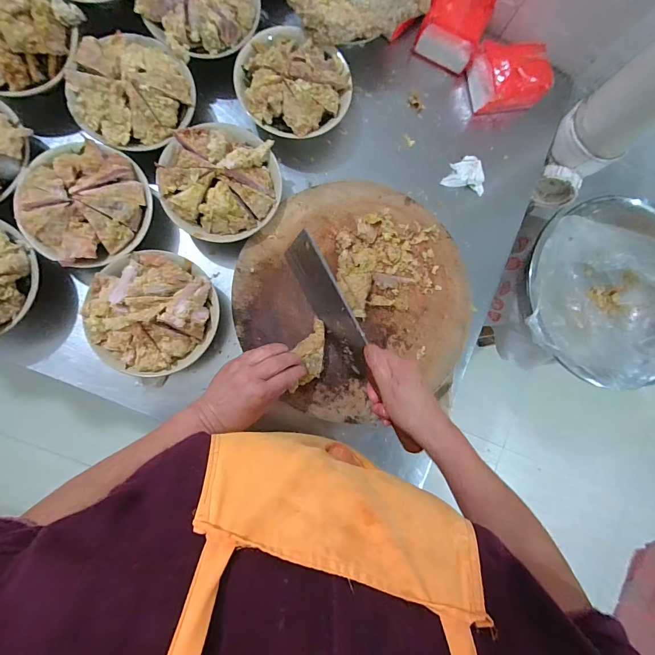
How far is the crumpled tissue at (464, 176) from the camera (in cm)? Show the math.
Edges: (440, 180), (484, 180)
True size ≈ 7.2 cm
Size in pixels = 484 − 440 = 44 px
Focal length ≈ 350 px
Distance = focal length × true size ÷ size in pixels = 350 × 7.2 ÷ 44 = 57.3 cm
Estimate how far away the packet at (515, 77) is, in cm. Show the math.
Edges: (466, 77), (554, 77)
True size ≈ 14.1 cm
Size in pixels = 554 − 466 = 88 px
Distance = focal length × true size ÷ size in pixels = 350 × 14.1 ÷ 88 = 56.1 cm
